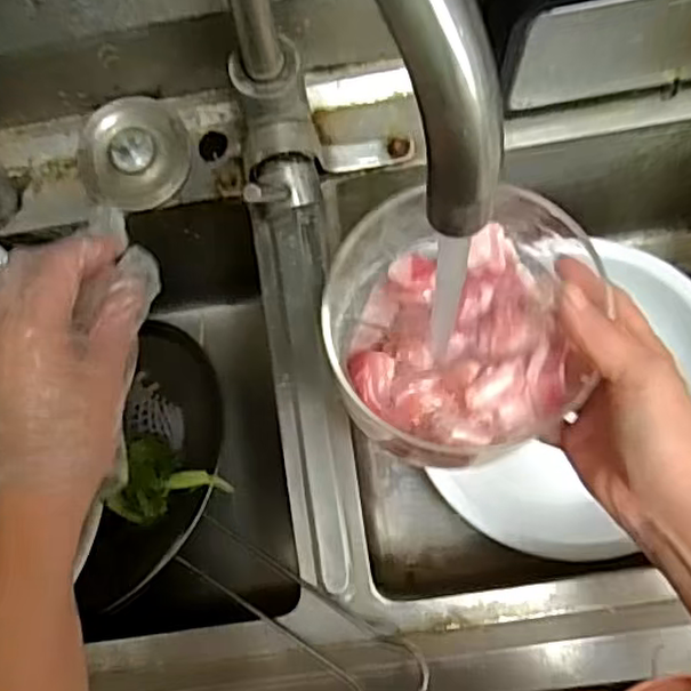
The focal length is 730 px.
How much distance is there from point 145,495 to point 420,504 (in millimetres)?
279

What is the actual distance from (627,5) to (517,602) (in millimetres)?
377

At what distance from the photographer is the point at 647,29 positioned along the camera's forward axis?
508 mm

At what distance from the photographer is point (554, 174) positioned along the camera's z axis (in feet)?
2.137

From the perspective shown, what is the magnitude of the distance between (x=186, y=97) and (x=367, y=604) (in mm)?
398

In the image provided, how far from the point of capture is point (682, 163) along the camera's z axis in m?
0.651

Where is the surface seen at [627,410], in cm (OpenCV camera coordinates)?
(12.9, 3.3, 34.3)

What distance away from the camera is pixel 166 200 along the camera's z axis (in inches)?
22.09

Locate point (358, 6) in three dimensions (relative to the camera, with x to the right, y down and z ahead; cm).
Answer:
(0.6, -23.3, 56.4)

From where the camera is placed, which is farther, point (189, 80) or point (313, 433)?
point (189, 80)

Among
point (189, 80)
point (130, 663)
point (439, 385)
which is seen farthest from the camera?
point (189, 80)

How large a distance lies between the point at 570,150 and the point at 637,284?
0.406 feet

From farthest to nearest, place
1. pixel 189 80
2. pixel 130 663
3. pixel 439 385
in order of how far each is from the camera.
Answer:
pixel 189 80 → pixel 130 663 → pixel 439 385

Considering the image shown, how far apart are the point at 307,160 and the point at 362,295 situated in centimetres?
12.0

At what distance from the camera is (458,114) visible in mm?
222

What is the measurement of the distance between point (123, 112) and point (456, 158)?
398 mm

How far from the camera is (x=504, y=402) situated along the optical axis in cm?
37.7

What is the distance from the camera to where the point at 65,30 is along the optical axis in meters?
0.515

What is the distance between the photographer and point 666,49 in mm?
532

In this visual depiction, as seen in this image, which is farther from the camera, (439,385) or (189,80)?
(189,80)

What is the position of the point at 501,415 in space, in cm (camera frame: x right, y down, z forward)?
(7.9, 3.9, 38.0)

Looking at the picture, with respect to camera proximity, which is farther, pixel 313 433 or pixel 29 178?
pixel 29 178

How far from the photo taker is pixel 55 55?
533mm
